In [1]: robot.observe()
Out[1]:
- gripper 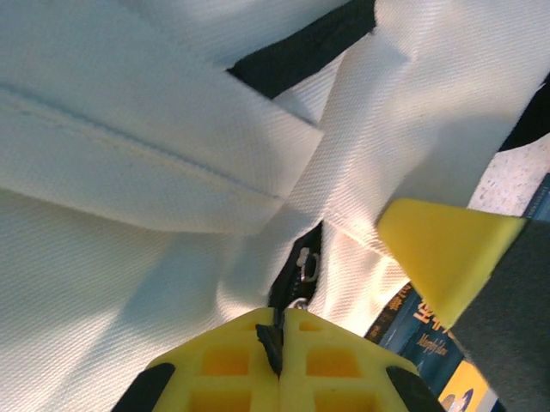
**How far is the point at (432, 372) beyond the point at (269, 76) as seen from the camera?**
around 17.8cm

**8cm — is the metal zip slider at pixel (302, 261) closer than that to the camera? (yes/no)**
no

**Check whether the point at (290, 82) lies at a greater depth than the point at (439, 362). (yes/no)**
no

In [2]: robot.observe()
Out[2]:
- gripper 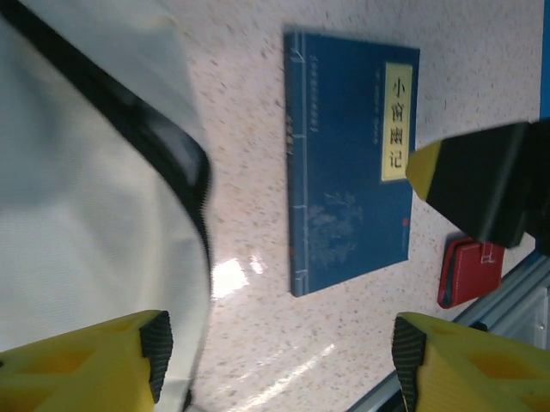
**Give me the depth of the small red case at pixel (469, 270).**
around 36.3cm

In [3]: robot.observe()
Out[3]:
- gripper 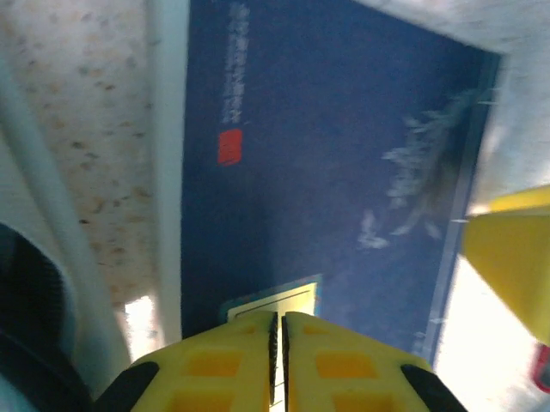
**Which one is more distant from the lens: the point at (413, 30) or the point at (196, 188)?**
the point at (413, 30)

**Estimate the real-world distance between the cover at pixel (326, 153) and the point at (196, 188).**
around 4.3cm

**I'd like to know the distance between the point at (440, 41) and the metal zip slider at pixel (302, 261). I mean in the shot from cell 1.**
around 8.3cm

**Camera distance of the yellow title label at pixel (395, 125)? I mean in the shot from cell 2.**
around 27.2cm

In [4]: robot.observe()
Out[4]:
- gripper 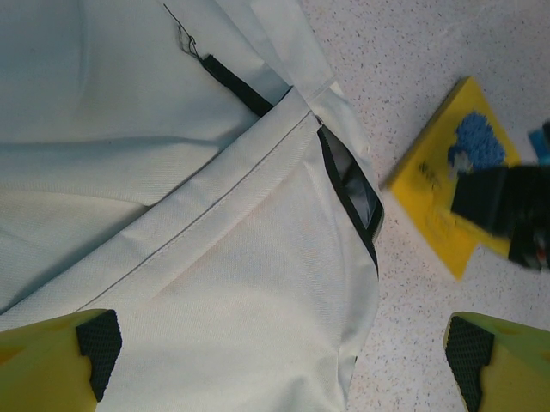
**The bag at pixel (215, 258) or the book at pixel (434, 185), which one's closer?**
the bag

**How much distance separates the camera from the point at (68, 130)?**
around 16.3cm

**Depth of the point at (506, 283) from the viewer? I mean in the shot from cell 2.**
around 46.3cm

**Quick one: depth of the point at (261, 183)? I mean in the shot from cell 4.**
around 21.1cm

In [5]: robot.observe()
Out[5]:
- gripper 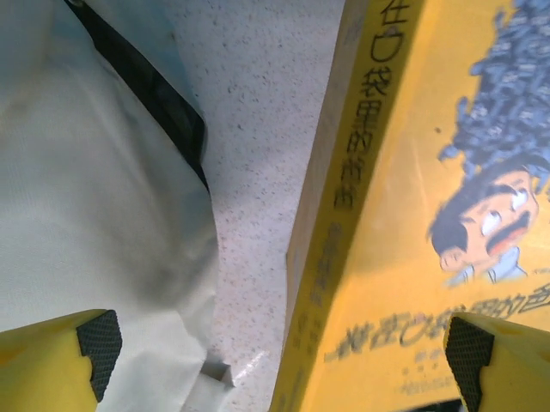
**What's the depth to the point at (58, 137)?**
around 13.9cm

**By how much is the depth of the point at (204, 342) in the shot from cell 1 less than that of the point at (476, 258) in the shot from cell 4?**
34.5cm

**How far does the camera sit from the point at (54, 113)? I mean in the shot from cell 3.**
around 8.0cm

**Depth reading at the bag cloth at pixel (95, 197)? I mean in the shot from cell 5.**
around 15.5cm

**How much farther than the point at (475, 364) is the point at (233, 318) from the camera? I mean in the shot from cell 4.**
around 13.1cm

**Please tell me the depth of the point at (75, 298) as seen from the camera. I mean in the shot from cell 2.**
around 13.0cm

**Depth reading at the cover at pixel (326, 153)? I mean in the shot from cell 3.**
around 10.9cm

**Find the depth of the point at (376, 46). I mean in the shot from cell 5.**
around 8.1cm

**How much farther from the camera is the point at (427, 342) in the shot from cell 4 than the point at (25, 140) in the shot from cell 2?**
24.7cm

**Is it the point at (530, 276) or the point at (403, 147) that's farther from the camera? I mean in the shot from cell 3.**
the point at (403, 147)

